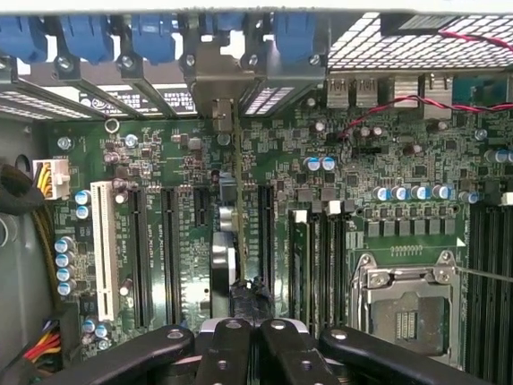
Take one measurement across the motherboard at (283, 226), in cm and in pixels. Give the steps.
Physical size: about 27.4 cm
Opposite edges: (55, 221), (469, 231)
Size in pixels = sqrt((469 - 55)^2 + (231 - 221)^2) = 414 px
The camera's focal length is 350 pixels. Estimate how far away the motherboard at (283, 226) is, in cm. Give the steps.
Distance = focal length * physical size / size in pixels = 350 * 27.4 / 414 = 23.2 cm
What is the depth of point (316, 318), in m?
0.23
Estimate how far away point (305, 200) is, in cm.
22.7
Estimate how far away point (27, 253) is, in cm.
20.6
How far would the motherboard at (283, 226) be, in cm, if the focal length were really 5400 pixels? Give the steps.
Distance = focal length * physical size / size in pixels = 5400 * 27.4 / 414 = 357.4 cm
